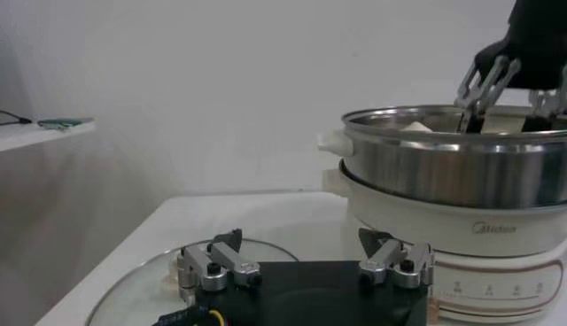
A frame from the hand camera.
The point at x=431, y=188 is at a depth of 29.3 cm.
Of the point at x=459, y=213 and the point at x=172, y=61, nearest the camera position is the point at x=459, y=213.
The distance from the camera to the point at x=56, y=196 is 80.2 cm.
